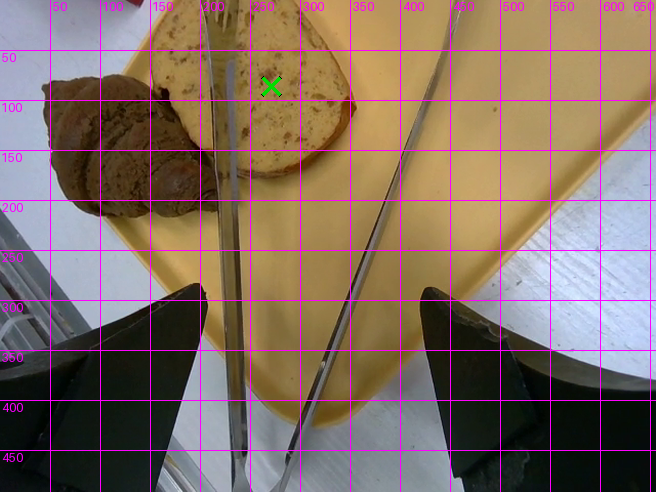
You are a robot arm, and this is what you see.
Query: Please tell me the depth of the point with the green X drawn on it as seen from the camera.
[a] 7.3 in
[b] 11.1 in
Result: a
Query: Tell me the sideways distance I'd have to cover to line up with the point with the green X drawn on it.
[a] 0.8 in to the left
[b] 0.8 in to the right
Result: a
